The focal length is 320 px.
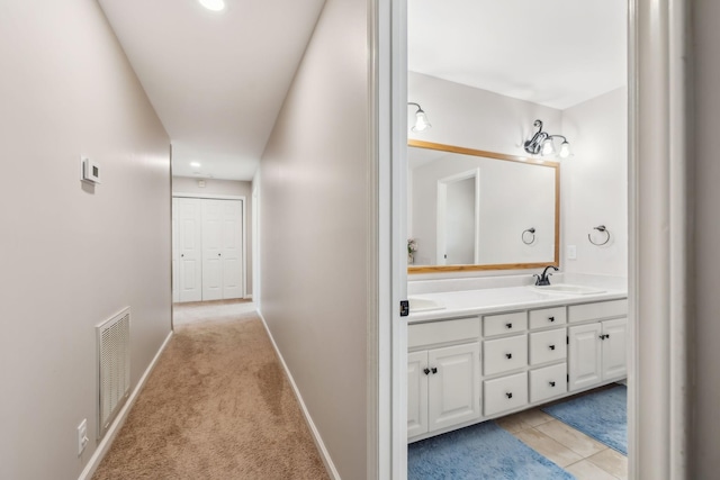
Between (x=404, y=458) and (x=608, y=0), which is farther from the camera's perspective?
(x=608, y=0)

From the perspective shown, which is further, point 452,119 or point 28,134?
point 452,119

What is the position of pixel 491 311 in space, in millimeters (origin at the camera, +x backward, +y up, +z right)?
(-1824, -415, 756)

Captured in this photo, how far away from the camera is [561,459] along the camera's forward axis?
1.69 m

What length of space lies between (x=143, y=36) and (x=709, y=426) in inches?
111

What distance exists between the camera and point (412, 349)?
1660mm

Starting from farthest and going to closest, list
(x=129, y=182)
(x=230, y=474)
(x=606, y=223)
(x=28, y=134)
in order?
(x=606, y=223), (x=129, y=182), (x=230, y=474), (x=28, y=134)

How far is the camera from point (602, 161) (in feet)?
8.73

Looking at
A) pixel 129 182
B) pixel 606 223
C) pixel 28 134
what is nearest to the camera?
pixel 28 134

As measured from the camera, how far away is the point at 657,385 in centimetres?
37

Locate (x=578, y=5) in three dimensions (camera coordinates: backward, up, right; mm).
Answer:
(-1728, 1285, 1196)

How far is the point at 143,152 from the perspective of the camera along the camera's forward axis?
2.59 meters

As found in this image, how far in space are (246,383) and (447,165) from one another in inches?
93.8

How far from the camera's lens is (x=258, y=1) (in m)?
1.69

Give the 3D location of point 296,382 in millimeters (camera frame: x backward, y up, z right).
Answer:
(-2371, -1072, -477)

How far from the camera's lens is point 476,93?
8.34ft

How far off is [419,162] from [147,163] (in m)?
2.29

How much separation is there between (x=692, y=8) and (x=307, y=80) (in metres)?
2.01

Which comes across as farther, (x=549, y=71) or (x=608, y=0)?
(x=549, y=71)

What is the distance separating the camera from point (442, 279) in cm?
240

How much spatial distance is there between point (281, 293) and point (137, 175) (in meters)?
1.50

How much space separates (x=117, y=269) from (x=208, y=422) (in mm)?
1134

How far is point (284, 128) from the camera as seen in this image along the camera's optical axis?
2871mm
